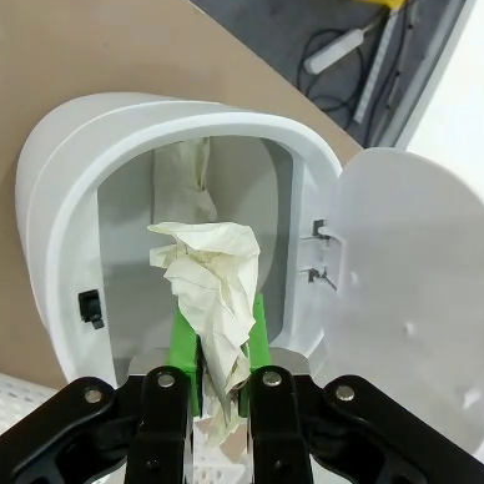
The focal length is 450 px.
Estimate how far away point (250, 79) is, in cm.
31.2
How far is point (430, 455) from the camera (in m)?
0.071
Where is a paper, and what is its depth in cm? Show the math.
Pixel: (183, 200)
Endpoints: (154, 180), (205, 180)
Size in pixels = 205 - 154 = 51 px
Actual size ≈ 3.3 cm
Depth = focal length × actual size / size in pixels = 450 × 3.3 / 51 = 29.1 cm
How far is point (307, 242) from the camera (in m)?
0.199
